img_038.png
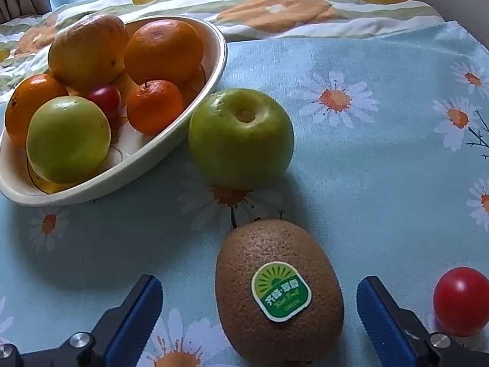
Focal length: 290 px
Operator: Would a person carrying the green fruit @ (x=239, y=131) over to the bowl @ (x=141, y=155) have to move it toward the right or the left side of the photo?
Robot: left
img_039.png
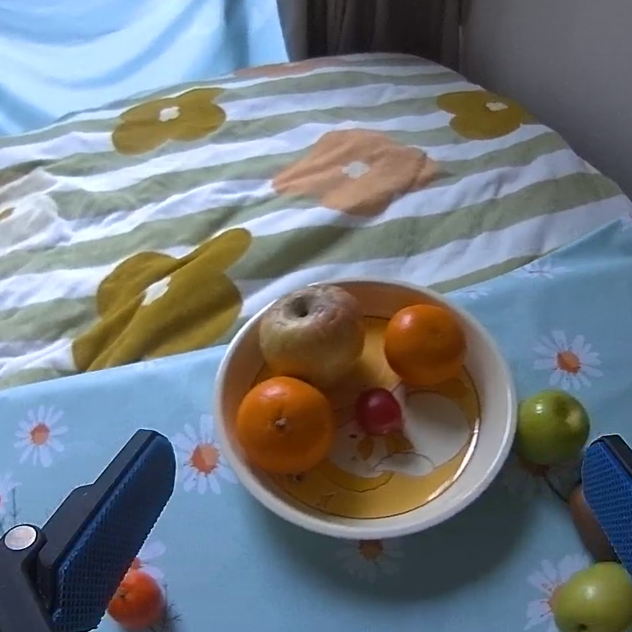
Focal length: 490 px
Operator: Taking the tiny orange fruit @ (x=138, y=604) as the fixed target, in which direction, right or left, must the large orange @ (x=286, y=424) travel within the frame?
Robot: left
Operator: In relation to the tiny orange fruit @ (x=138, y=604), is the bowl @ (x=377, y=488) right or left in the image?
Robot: right
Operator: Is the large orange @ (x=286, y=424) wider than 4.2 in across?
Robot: no
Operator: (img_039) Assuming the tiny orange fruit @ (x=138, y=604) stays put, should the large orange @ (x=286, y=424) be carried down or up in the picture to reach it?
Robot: down
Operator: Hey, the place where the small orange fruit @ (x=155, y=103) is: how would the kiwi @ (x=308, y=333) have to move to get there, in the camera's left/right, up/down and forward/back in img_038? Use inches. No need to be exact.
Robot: 3 in left, 4 in up and 2 in forward
